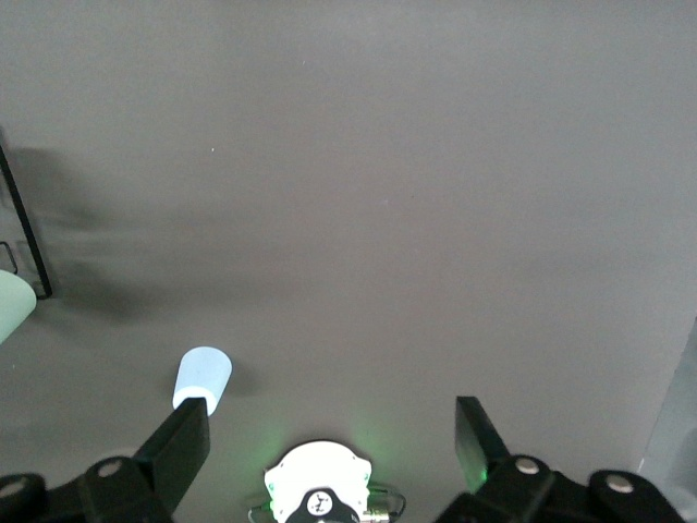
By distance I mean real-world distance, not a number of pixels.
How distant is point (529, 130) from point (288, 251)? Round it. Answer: Around 14 inches.
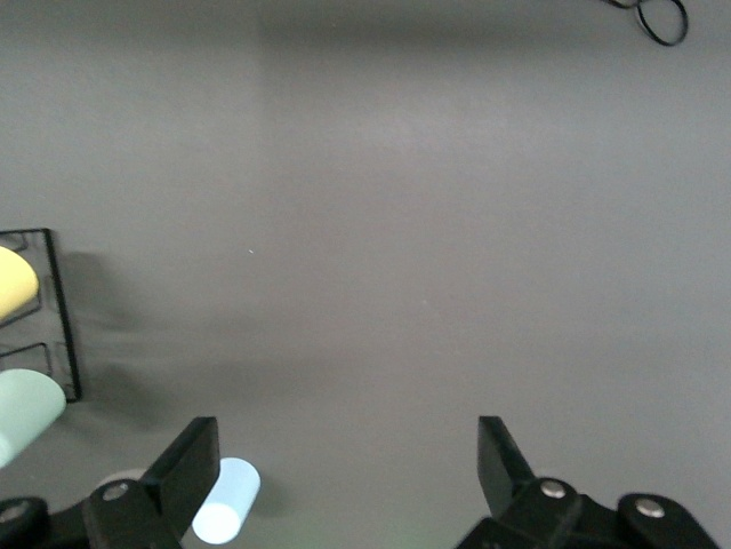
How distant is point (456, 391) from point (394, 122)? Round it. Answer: Around 15 inches.
